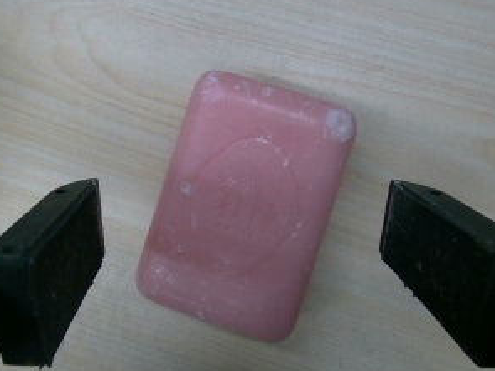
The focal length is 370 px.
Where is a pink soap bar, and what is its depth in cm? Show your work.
Position in the image: (245, 203)
Opposite edges: (207, 320), (282, 87)
Apparent span = √((282 - 207)² + (320 - 87)²) = 245 px
Physical span ≈ 7.5 cm
Depth = focal length · physical span / apparent span = 370 · 7.5 / 245 = 11.3 cm
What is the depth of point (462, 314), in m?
0.07
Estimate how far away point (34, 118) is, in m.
0.15
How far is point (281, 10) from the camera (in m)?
0.14
